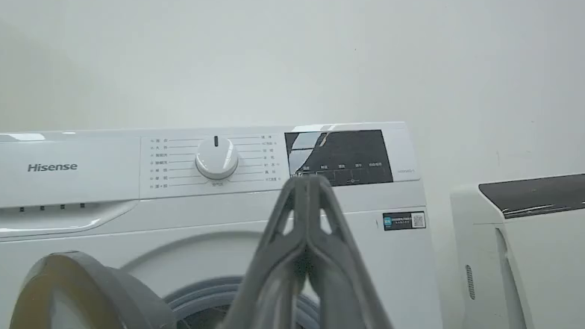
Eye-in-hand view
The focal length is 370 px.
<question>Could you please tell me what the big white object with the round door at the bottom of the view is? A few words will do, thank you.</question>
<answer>A washing machine</answer>
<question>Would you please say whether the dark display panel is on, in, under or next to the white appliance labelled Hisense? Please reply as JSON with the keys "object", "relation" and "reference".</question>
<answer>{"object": "dark display panel", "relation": "on", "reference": "white appliance labelled Hisense"}</answer>
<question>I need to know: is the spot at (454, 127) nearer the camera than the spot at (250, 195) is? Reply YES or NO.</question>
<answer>NO</answer>
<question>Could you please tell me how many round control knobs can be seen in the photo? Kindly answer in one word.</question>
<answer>One</answer>
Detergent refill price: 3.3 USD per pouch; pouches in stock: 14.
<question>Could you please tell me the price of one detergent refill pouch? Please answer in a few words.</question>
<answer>3.3 USD per pouch</answer>
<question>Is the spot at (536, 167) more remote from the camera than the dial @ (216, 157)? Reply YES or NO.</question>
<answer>YES</answer>
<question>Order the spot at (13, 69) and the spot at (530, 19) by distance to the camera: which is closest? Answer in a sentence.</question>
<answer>The spot at (13, 69) is nearer.</answer>
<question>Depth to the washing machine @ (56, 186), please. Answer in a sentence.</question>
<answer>I'd estimate 452 mm.</answer>
